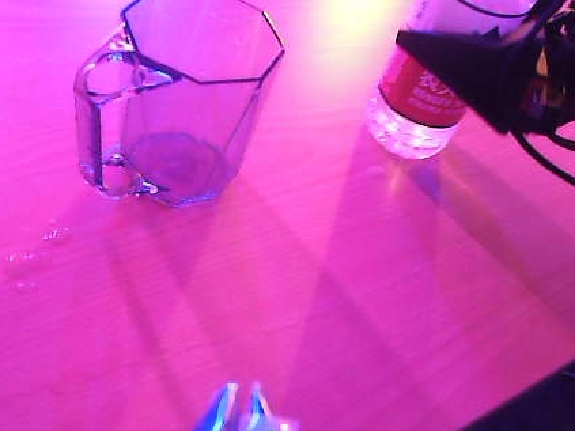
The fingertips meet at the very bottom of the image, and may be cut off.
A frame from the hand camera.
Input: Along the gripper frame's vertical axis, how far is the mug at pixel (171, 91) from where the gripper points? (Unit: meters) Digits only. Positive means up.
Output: -0.029
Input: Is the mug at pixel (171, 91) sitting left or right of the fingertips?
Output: left
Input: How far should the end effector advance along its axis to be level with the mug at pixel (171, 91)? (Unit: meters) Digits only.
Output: 0.201
